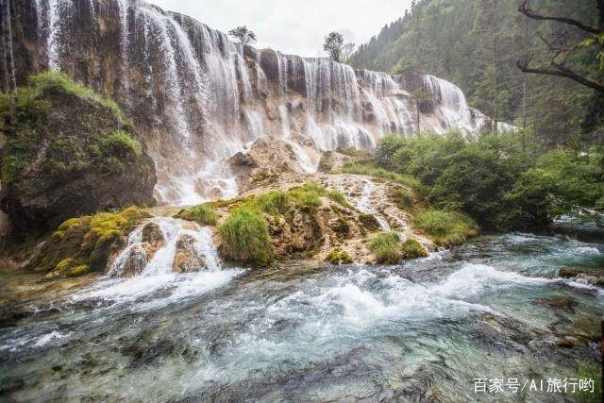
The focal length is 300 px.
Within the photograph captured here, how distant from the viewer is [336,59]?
1571 inches

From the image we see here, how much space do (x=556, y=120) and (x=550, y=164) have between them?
1815cm

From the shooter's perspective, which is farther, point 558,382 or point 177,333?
point 177,333

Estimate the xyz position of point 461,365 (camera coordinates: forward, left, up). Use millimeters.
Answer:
(3846, -2052, -2119)

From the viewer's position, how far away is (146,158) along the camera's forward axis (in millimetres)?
13930

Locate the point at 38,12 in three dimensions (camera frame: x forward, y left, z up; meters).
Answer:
(16.08, 14.23, 10.18)

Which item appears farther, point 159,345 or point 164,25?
point 164,25

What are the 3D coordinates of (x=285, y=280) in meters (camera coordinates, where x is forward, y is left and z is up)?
(7.54, 0.42, -2.01)

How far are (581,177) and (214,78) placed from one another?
22.8 m

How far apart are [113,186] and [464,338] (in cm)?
1259

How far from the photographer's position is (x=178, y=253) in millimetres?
8453

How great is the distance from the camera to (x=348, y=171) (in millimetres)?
17672

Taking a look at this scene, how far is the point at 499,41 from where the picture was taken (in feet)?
124

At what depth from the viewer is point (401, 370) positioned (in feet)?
12.6

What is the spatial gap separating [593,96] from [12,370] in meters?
16.8

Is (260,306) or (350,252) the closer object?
(260,306)

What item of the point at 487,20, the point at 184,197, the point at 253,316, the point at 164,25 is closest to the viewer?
the point at 253,316

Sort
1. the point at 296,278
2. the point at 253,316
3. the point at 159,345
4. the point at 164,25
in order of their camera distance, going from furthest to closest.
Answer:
1. the point at 164,25
2. the point at 296,278
3. the point at 253,316
4. the point at 159,345

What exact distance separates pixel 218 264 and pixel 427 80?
41.0 m

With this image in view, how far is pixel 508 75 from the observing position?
3922cm

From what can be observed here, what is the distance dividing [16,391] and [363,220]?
9639 mm

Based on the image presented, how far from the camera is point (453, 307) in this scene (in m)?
5.61

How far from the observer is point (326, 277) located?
305 inches
